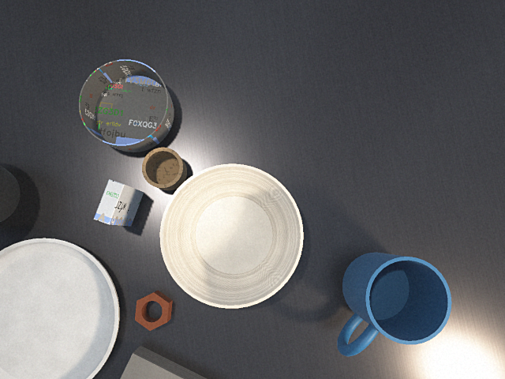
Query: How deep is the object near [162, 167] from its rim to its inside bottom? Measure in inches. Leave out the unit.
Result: 1.0
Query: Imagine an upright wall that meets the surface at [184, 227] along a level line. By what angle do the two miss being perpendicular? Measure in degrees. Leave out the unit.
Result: 61
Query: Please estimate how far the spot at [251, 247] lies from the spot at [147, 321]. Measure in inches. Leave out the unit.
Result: 4.9
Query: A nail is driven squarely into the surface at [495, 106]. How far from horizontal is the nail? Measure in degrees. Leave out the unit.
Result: 90
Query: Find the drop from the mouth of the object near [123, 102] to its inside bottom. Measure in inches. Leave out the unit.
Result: 1.3
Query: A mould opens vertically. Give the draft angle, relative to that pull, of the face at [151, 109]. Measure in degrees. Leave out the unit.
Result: 90
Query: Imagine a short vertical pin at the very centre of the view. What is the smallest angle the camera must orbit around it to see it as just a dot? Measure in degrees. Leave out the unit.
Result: 7
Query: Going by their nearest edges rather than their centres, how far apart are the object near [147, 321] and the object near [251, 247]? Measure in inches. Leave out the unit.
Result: 1.5
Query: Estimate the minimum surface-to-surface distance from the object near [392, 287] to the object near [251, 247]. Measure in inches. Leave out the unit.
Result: 2.2
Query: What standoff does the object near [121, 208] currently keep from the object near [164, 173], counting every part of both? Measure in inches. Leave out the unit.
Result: 0.5
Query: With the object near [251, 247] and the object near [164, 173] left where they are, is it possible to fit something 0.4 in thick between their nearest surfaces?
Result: Yes.
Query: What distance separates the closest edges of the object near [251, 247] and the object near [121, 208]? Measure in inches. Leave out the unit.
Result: 1.6
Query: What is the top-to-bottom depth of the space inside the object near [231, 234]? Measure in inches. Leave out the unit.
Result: 1.8
